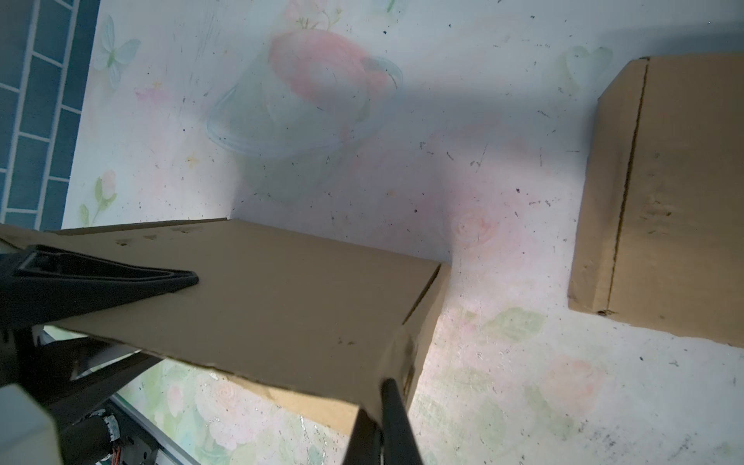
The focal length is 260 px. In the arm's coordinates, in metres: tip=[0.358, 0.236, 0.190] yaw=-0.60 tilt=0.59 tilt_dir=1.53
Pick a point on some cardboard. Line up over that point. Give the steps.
Cardboard: pixel (657, 273)
Where the gripper would land: (435, 302)
Gap right in the picture ≈ 0.147 m
Gap up in the picture ≈ 0.034 m
Picture right, in the arm's axes = (cos(yaw), sin(yaw)) = (cos(-0.60), sin(-0.60)) = (0.825, -0.565)
Picture up, in the arm's axes = (-sin(yaw), cos(yaw)) = (0.565, 0.825)
Move = gap right × picture right + gap up × picture up = 0.147 × (0.825, -0.565) + 0.034 × (0.565, 0.825) = (0.140, -0.055) m
Goal = tip + move = (0.358, 0.236) + (0.140, -0.055) = (0.498, 0.181) m
Distance to move = √(0.140² + (-0.055)²) = 0.150 m
Lined up already (within 0.02 m)? 0.150 ≥ 0.02, so no
